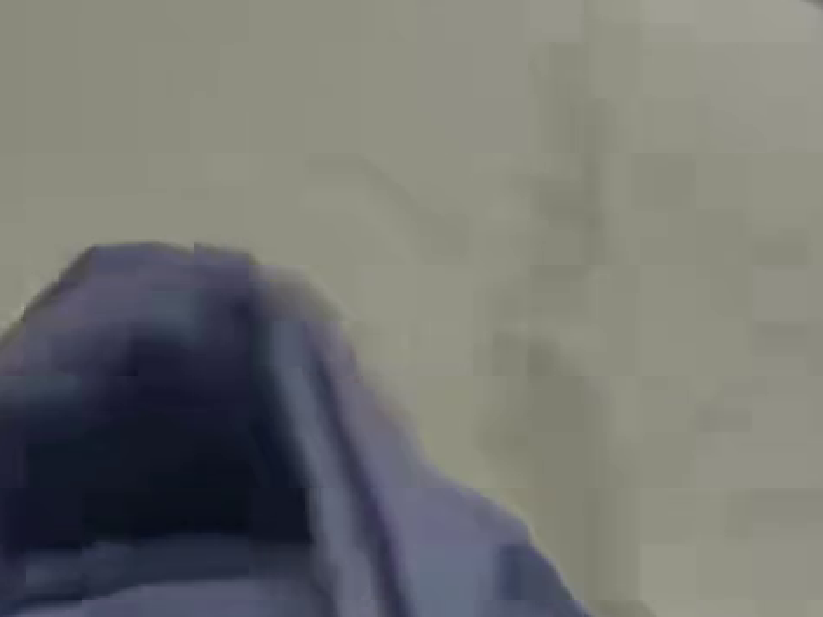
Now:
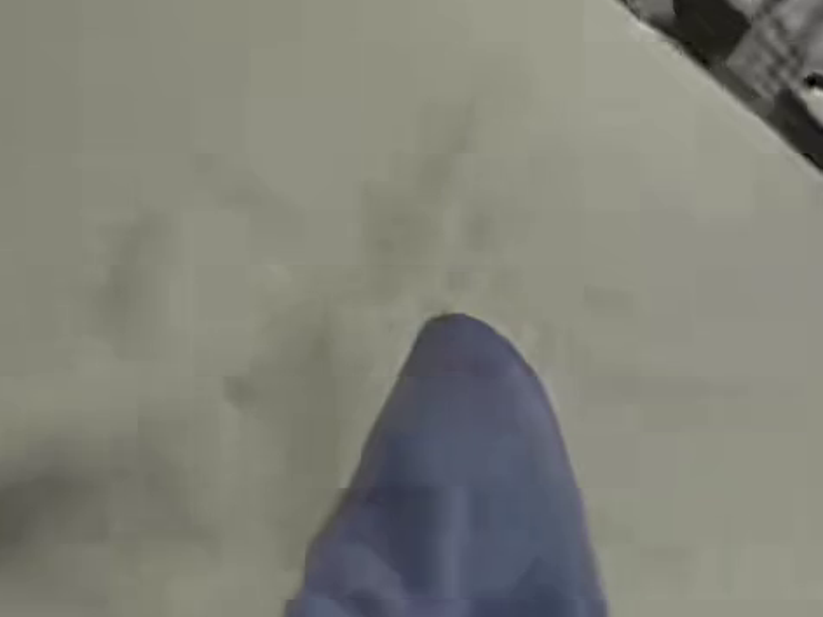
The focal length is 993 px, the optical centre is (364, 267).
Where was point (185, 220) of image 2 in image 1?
[359, 239]
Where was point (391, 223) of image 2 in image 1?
[551, 202]
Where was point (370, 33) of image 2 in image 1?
out of view
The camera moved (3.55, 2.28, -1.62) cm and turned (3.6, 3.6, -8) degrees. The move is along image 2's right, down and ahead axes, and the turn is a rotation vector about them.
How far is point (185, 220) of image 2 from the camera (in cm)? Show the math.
In image 1: (359, 239)
Lens distortion: small
Corrected for the turn = (359, 239) rotated by (-3.6, -3.6, 8) degrees = (296, 296)
Shift in x = 296 - 185 = 111 px
Pixels from centre = 296 - 364 = -68 px
Depth = (focal length · move right - pixels from centre · move ahead) / shift = (993 · 3.55 - (-68) · (-1.62)) / 111 = (3525.15 - 110.16) / 111 = 3414.99 / 111 = 30.8 cm
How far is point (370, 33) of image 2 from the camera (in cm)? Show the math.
In image 1: out of view, so can't triangulate
Depth ≈ 49.0 cm
